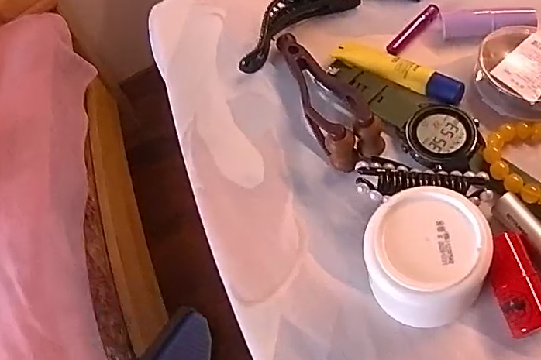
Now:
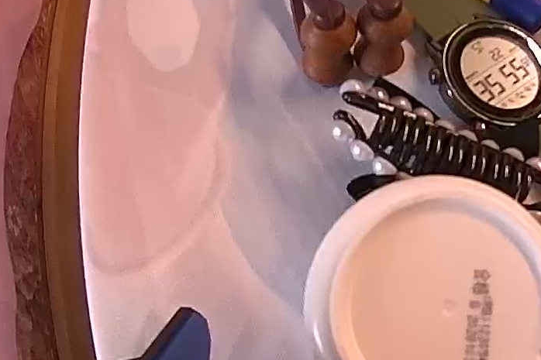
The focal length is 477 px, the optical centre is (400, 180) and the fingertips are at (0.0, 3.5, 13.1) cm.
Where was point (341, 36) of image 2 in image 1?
[347, 141]
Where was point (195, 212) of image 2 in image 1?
[295, 256]
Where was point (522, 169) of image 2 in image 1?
[461, 179]
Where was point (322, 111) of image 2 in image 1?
[349, 185]
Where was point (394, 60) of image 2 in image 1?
[379, 145]
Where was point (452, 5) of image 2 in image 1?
[404, 104]
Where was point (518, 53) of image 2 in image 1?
[449, 119]
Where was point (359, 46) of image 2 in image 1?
[358, 144]
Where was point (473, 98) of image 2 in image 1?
[429, 153]
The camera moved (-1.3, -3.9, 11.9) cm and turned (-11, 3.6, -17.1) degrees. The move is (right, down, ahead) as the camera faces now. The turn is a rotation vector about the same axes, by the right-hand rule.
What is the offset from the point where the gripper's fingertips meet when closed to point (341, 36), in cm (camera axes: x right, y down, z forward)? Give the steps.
In image 1: (347, 141)
Lens distortion: small
Without the rotation = (347, 141) rotated by (11, -3.6, 17.1) degrees = (343, 27)
Shift in y = 27 - 36 = -9 px, too small to triangulate
Depth by eye ~ 13.7 cm
Right of the camera ~ -1.8 cm
Down from the camera ~ -4.3 cm
From the fingertips = (right, down, depth) - fingertips = (-1.8, -4.3, 13.7) - (0.0, 3.5, 13.1) = (-1.8, -7.8, 0.6) cm
Between the fingers? no
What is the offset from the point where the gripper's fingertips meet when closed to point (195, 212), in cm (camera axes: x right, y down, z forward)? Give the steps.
In image 1: (295, 256)
Lens distortion: noticeable, but triangulation still works here
Without the rotation = (295, 256) rotated by (11, -3.6, 17.1) degrees = (260, 127)
Shift in y = 127 - 212 = -85 px
Pixels from centre = 127 - 180 = -53 px
Depth = (focal length * move down - pixels from centre * move ahead) / shift = (477 * (-3.9) - (-53) * 11.9) / (-85) = (-1860.3 - (-630.7)) / (-85) = -1229.6 / (-85) = 14.5 cm
Right of the camera ~ -6.7 cm
Down from the camera ~ 1.0 cm
From the fingertips = (right, down, depth) - fingertips = (-6.7, 1.0, 14.5) - (0.0, 3.5, 13.1) = (-6.7, -2.5, 1.4) cm
Between the fingers? no
